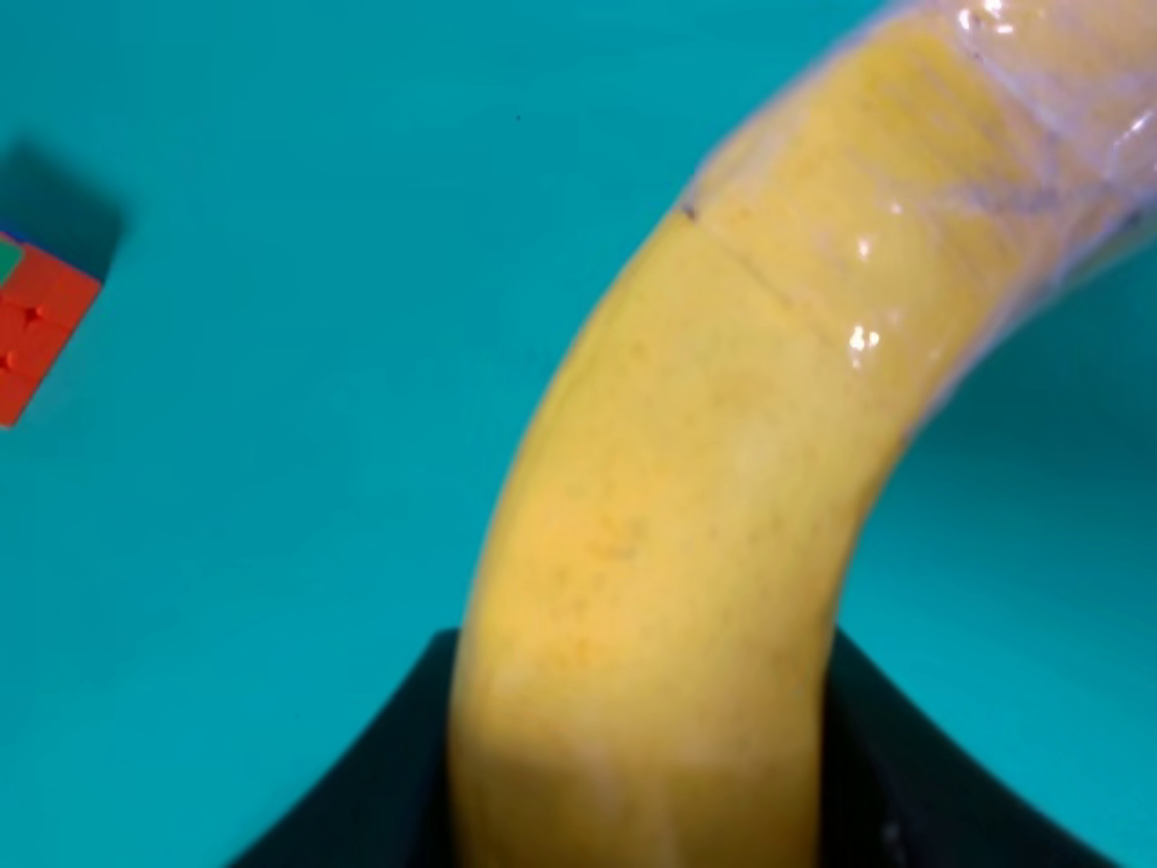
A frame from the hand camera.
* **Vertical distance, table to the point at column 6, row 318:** 0.9 in
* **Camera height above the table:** 11.9 in
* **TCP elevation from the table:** 7.0 in
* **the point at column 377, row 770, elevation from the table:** 8.8 in
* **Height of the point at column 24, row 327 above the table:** 0.6 in
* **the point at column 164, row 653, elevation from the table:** 0.0 in
